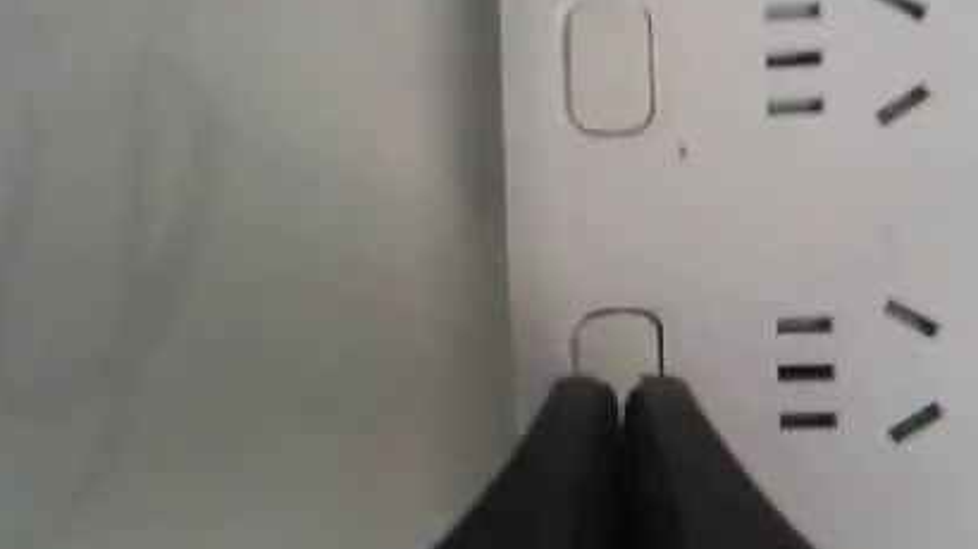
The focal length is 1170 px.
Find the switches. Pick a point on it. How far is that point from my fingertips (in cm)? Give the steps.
Where the fingertips would meet: at (618, 524), depth ≈ 12.0 cm
Switches: at (609, 70), depth ≈ 15.7 cm
Ahead = object depth - fingertip depth = 15.7 - 12.0 = 3.7 cm
Right of the fingertips ≈ -0.1 cm
Down from the fingertips ≈ -5.0 cm
Total distance = √(ahead² + right² + down²) = √(3.7² + (-0.1)² + (-5.0)²) = 6.2 cm
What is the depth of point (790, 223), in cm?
15.3
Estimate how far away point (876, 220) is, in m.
0.152
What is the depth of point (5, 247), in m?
0.197
